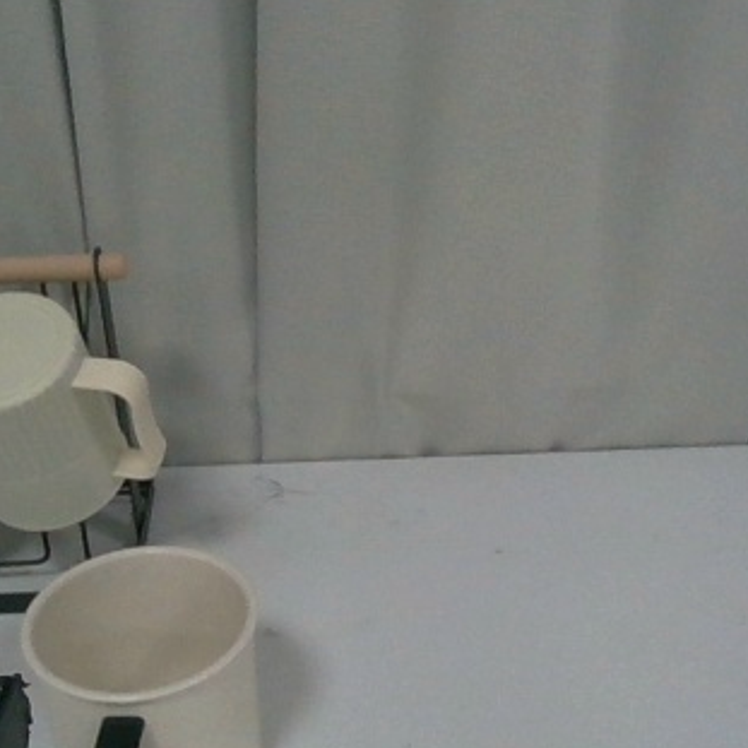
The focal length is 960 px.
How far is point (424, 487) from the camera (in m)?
0.629
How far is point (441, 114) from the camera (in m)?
0.510
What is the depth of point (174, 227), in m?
0.541
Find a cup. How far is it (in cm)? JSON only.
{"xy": [140, 636], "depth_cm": 44.7}
